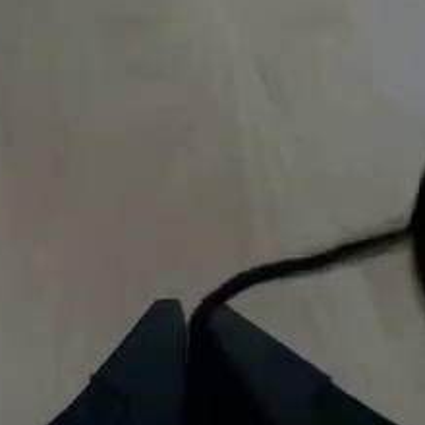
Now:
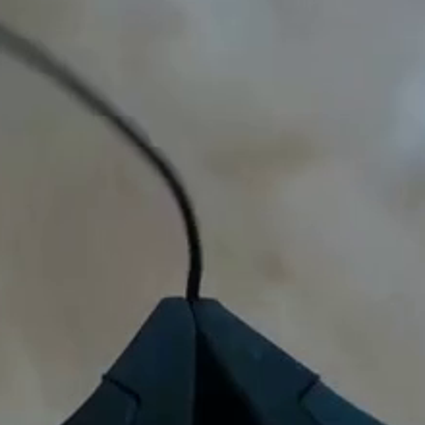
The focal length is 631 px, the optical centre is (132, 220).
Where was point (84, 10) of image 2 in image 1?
out of view
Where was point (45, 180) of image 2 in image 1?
[163, 249]
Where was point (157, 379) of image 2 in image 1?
on the gripper
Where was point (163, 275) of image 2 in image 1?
out of view
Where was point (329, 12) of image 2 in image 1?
out of view
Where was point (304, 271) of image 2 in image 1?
out of view
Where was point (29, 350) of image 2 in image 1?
out of view
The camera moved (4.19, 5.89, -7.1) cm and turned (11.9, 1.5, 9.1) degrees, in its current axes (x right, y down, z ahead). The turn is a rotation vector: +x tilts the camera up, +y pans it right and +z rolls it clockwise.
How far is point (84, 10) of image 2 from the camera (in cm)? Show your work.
Same point in image 1: out of view, so can't triangulate
Estimated depth: about 31.3 cm
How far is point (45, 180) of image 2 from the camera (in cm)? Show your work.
Same point in image 1: (163, 249)
Lens distortion: small
Corrected for the turn = (163, 249) rotated by (-11.9, -1.5, -9.1) degrees = (162, 379)
Disparity in y = 379 - 180 = 199 px
Pixels from centre = 379 - 220 = 159 px
Depth = (focal length * move down - pixels from centre * move ahead) / disparity = (631 * 5.89 - 159 * (-7.1)) / 199 = (3716.59 - (-1128.9)) / 199 = 4845.49 / 199 = 24.3 cm
